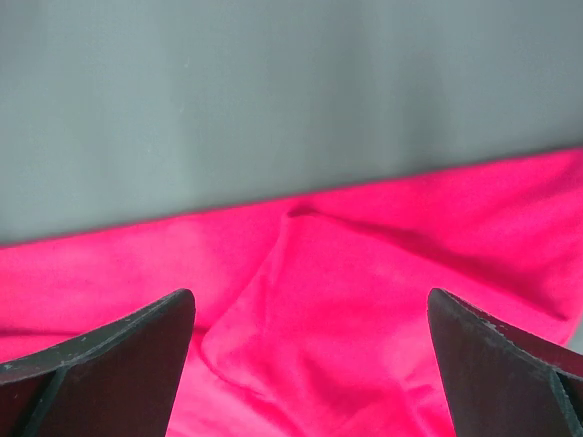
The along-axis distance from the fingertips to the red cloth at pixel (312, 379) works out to 0.017m.
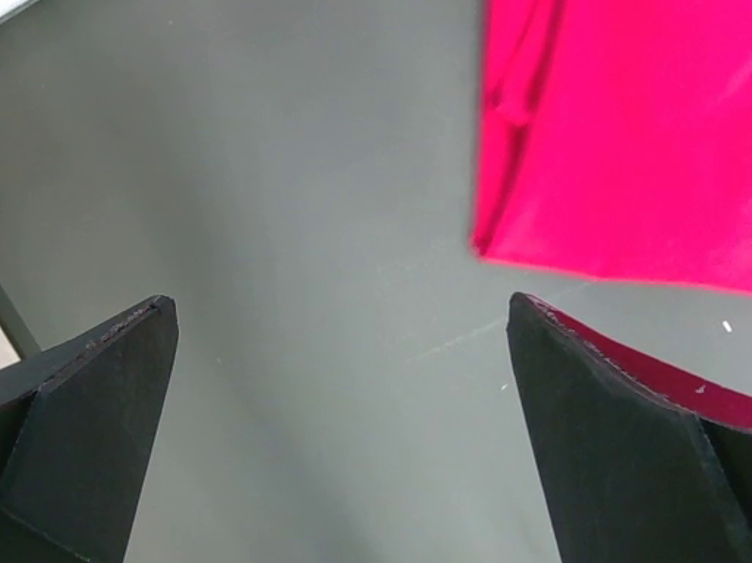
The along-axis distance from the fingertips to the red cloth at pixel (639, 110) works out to 0.175m.
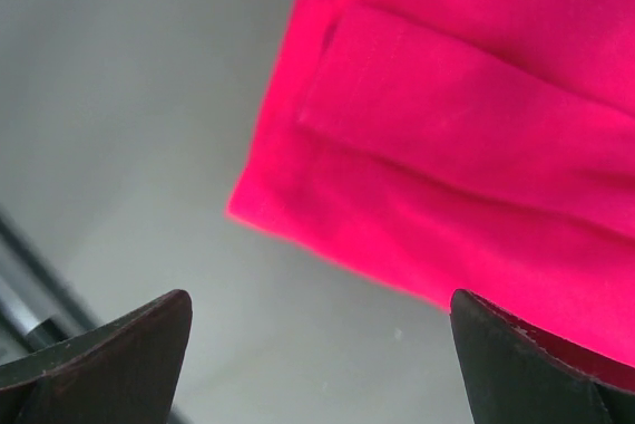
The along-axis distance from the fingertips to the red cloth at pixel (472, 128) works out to 0.057m.
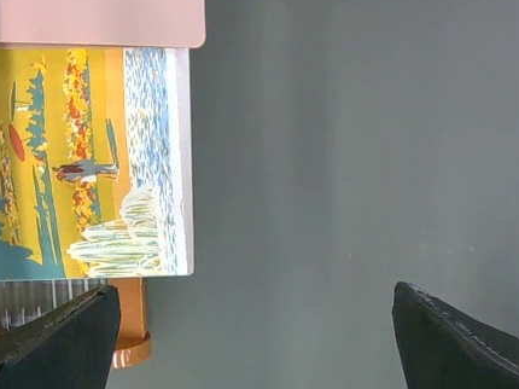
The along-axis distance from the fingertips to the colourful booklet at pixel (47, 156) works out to 0.102m.
